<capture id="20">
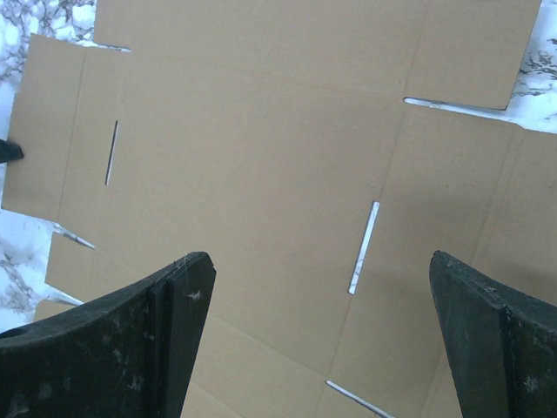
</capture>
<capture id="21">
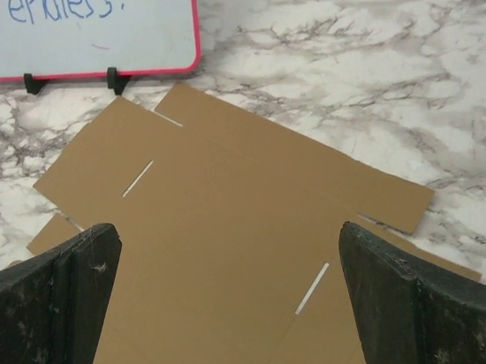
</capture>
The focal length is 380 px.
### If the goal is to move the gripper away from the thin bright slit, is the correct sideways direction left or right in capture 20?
Left

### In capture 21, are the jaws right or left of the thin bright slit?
Left

